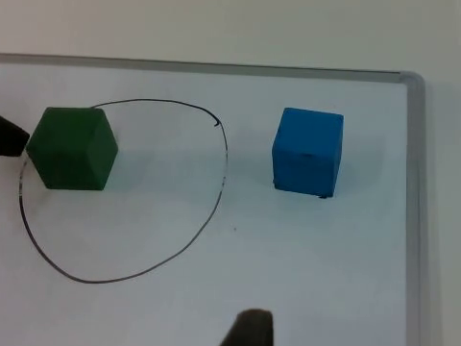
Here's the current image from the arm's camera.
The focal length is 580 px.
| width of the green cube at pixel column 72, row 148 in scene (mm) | 76 |
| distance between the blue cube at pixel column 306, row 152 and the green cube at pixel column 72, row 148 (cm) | 18 |
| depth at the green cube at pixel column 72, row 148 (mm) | 454 |
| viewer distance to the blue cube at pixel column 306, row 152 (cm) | 45 |
